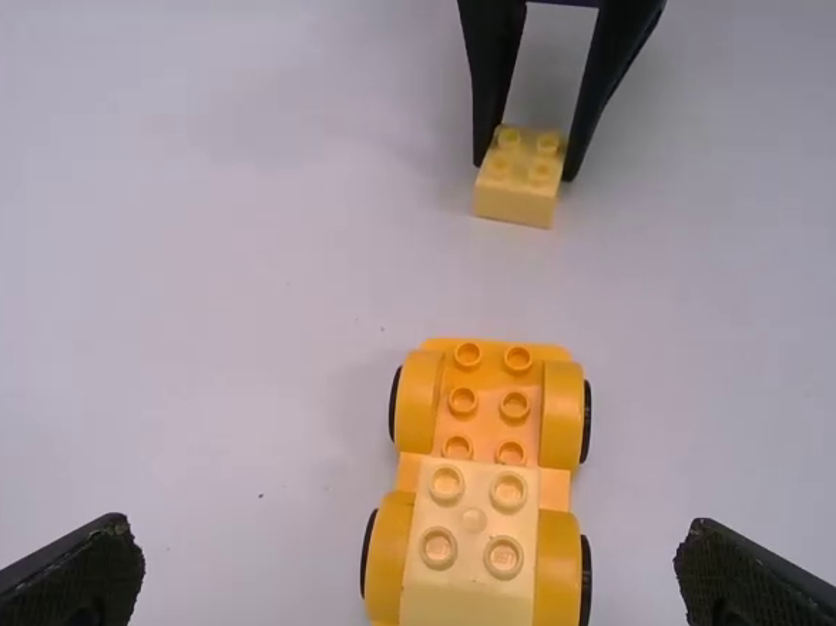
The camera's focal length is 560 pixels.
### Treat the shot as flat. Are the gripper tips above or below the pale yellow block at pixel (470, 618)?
Above

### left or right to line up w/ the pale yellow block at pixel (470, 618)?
Right

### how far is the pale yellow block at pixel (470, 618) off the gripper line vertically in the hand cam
4.4 cm down

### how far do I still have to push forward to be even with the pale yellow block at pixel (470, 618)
2.1 cm

